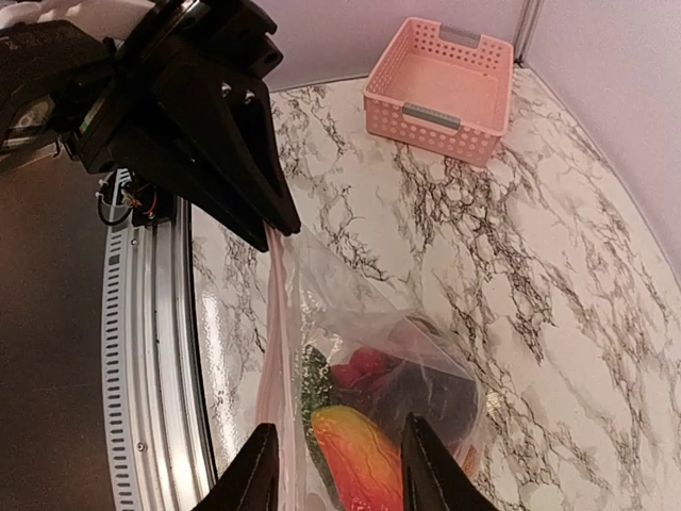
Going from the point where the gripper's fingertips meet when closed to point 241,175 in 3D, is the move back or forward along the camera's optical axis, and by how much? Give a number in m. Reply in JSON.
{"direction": "forward", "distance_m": 0.036}

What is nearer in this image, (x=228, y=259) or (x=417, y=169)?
(x=228, y=259)

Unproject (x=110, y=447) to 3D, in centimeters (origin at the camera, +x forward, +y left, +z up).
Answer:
(33.6, 26.1, -22.9)

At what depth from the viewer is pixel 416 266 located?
0.44 meters

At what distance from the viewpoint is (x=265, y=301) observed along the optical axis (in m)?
0.42

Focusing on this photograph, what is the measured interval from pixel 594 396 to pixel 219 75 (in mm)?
490

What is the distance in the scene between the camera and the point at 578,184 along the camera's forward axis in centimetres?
49.8

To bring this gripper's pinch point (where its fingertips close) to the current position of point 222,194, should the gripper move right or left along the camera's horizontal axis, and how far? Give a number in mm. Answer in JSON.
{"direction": "left", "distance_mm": 44}

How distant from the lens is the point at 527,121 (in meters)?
0.57

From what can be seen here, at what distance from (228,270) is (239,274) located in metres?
0.02

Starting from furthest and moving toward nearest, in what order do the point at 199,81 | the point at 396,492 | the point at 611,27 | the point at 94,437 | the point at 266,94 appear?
1. the point at 611,27
2. the point at 94,437
3. the point at 396,492
4. the point at 266,94
5. the point at 199,81

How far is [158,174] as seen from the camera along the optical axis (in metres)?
0.13

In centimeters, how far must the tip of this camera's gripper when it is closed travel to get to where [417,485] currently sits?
2.7

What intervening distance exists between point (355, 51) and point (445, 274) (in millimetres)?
484

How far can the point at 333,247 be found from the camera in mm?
456

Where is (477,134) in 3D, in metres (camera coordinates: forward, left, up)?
(0.455, -0.198, 0.160)

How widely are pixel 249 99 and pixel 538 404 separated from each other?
0.41m

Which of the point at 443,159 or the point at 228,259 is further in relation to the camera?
the point at 443,159

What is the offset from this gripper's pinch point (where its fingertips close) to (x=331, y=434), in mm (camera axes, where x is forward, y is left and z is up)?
(128, 1, -68)

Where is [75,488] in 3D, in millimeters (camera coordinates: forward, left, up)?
(306, 313, -287)

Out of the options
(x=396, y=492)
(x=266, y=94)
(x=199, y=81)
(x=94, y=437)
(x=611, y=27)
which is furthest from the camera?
(x=611, y=27)

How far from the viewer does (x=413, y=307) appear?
0.41 metres

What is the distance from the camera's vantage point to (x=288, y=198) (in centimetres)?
15.0

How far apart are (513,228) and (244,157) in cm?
43.5

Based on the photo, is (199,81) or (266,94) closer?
(199,81)

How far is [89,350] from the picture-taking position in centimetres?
39.4
